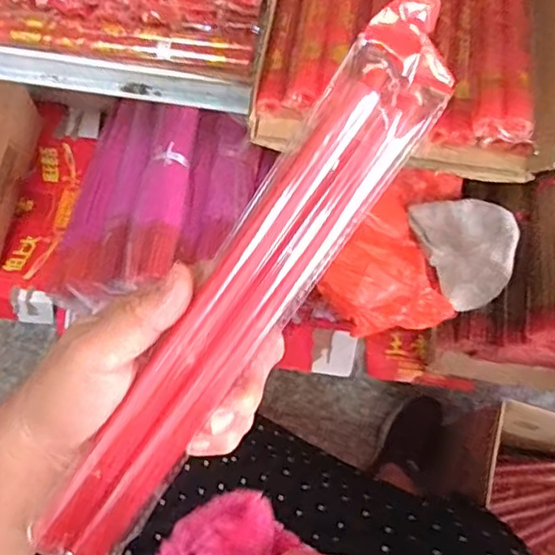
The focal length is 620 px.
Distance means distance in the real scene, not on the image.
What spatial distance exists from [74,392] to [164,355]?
0.133ft

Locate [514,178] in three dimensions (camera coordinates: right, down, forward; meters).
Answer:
(0.210, -0.087, 0.558)

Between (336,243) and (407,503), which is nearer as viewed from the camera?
(336,243)

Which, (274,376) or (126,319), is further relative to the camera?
(274,376)

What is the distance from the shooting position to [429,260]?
934mm

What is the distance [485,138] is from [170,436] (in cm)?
39.8

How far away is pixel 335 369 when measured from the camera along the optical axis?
1.019 meters

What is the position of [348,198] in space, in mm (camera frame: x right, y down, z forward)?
(29, -32, 250)

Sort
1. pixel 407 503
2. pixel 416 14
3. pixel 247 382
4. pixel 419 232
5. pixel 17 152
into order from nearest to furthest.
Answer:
pixel 416 14 < pixel 247 382 < pixel 407 503 < pixel 419 232 < pixel 17 152

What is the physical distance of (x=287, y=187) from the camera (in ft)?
0.807

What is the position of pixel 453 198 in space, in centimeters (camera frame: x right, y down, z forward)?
(26.7, -11.9, 95.3)

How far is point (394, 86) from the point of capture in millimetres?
243

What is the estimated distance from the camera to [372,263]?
0.852 meters

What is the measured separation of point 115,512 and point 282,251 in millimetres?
141

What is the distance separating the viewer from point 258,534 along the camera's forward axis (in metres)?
0.277

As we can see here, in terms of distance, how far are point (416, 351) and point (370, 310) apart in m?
0.217

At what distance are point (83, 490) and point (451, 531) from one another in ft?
1.643

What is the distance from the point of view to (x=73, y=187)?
1152mm

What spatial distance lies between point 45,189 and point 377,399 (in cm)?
73.8

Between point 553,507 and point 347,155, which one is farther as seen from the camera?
point 553,507

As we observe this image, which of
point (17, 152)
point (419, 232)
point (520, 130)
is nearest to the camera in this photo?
point (520, 130)

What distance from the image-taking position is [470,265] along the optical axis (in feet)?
2.943

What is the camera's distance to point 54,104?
1.261m
